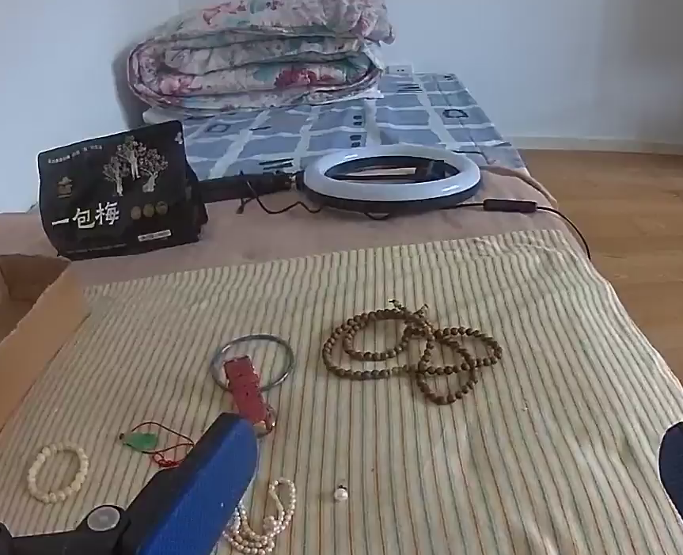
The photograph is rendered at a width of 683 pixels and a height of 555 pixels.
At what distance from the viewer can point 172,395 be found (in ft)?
1.246

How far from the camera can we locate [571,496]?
0.257m

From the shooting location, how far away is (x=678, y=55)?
1.459m

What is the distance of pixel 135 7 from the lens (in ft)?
4.143

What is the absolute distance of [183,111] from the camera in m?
1.284

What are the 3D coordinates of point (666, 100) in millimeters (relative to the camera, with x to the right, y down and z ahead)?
(1294, -748, 1571)

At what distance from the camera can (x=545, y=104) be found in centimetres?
167.0

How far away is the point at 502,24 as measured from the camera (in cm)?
152.4

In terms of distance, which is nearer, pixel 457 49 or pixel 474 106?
pixel 474 106

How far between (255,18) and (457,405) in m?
1.154

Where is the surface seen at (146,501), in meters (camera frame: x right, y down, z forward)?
(-0.038, 0.040, 0.079)

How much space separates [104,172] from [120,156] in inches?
1.39

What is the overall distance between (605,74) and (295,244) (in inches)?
64.04

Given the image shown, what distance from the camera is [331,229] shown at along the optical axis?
23.65 inches

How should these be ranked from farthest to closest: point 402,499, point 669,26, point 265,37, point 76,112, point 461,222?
point 669,26, point 265,37, point 76,112, point 461,222, point 402,499

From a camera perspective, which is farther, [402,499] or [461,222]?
[461,222]

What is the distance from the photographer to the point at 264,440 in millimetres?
338

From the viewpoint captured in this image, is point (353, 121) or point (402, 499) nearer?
point (402, 499)

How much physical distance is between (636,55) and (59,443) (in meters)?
2.048

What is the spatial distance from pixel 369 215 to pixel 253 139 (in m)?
0.527

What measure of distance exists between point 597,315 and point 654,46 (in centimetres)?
171.4

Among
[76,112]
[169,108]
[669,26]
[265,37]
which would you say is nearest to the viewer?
[76,112]

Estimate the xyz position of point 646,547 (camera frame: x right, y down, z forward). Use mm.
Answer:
(170, 164, 213)
